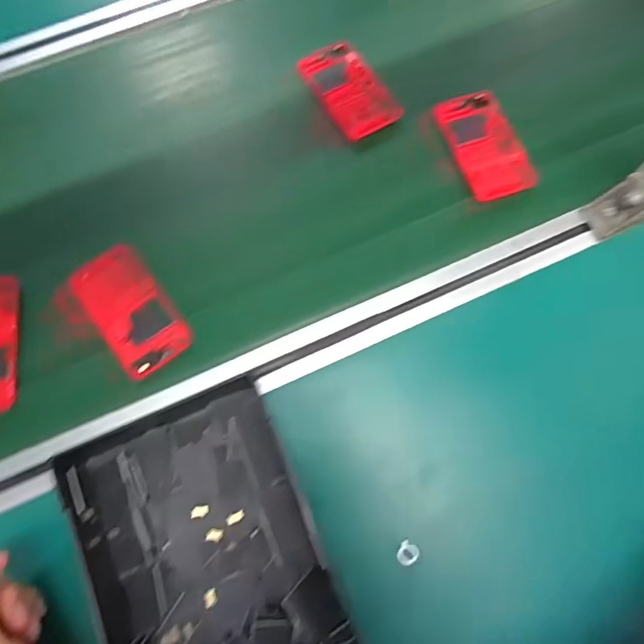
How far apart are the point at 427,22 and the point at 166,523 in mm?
720

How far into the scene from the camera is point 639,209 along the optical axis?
1.419 ft

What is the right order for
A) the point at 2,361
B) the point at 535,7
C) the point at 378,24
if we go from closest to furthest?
the point at 2,361 < the point at 535,7 < the point at 378,24

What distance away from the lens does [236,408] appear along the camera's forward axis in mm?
383

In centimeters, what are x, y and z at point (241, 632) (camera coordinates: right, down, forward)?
(-5.7, 22.0, 33.9)

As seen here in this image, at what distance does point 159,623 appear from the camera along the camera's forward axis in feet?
1.134

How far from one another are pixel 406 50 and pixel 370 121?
0.319 meters

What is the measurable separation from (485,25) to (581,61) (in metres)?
0.139

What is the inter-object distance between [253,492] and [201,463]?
5.5 cm

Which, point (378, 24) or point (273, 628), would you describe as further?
point (378, 24)

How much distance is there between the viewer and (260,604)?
345 mm

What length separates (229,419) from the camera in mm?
384

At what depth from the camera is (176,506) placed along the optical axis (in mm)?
374

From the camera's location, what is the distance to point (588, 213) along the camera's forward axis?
17.91 inches

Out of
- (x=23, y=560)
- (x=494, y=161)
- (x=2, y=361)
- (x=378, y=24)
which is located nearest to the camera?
(x=23, y=560)

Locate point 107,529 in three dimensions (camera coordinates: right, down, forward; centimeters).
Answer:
(-16.6, 16.1, 36.9)

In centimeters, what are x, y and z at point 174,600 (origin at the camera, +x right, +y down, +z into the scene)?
(-10.9, 20.5, 35.2)

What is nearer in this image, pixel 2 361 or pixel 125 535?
pixel 125 535

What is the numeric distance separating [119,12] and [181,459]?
609 mm

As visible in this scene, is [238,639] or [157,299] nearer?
[238,639]

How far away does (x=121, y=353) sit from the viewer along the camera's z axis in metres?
0.425

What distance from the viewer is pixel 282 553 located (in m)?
0.356

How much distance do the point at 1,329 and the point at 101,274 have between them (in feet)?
0.322
